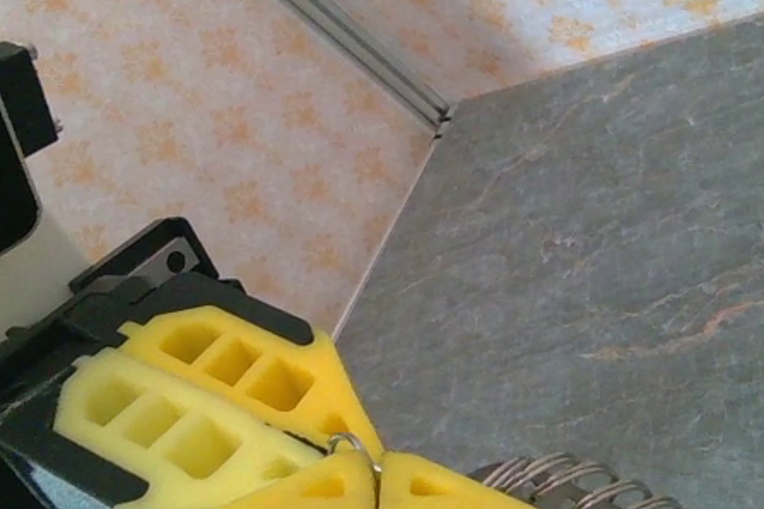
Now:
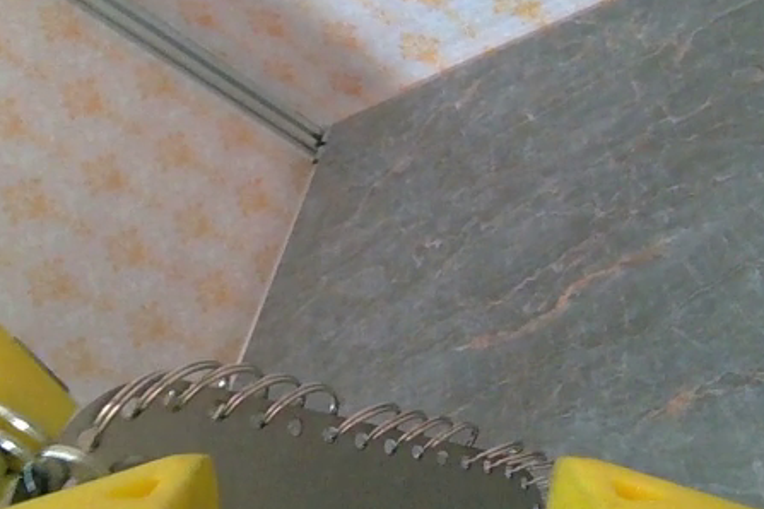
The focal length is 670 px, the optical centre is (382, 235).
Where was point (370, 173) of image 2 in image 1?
[498, 157]
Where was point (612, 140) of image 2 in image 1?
out of view
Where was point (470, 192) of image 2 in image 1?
[612, 193]
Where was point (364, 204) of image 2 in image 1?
[489, 188]
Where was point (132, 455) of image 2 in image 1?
moved
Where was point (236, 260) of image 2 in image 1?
[346, 226]
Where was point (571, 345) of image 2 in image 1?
[718, 375]
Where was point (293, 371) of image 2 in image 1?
[396, 347]
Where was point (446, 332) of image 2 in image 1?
[571, 336]
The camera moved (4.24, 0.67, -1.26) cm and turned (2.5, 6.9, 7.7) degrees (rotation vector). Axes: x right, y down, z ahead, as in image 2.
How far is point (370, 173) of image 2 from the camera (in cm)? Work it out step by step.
Same point in image 1: (498, 157)
Lens distortion: small
Corrected for the turn = (498, 157) rotated by (-2.5, -6.9, -7.7) degrees = (407, 178)
Shift in x = 407 - 370 = 37 px
Pixels from centre = 407 - 382 = 25 px
Depth = (focal length · move right - pixels from centre · move ahead) / shift = (670 · 4.24 - 25 · (-1.26)) / 37 = (2840.8 - (-31.5)) / 37 = 2872.3 / 37 = 77.6 cm
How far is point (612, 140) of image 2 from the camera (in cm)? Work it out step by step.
Same point in image 1: out of view, so can't triangulate
Depth ≈ 49.3 cm
